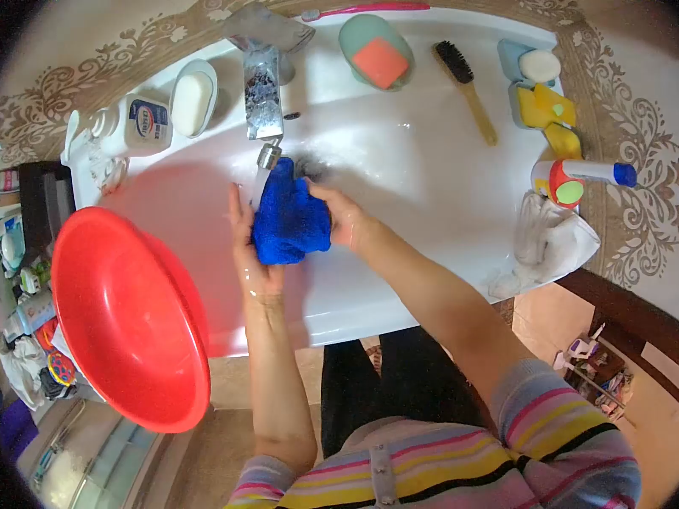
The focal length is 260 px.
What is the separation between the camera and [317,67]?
0.319 meters

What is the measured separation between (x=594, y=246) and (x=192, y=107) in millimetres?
673

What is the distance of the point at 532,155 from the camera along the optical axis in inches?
13.07

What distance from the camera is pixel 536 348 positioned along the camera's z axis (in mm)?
1522

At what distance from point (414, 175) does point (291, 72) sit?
0.286m

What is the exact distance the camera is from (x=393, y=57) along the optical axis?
0.260 m

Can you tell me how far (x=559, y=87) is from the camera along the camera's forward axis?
276 millimetres

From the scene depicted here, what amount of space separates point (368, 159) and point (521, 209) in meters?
0.304

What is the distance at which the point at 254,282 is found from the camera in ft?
1.043

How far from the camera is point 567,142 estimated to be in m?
0.264

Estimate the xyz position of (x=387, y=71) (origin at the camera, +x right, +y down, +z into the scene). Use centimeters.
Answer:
(5.8, -23.5, 27.2)

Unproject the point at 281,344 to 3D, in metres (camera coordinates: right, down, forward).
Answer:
(-0.076, 0.115, 0.317)

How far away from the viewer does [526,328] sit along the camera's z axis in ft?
4.666

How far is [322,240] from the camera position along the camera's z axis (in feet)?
1.290

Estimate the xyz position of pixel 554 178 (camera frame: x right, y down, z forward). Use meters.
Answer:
(0.326, -0.118, 0.286)
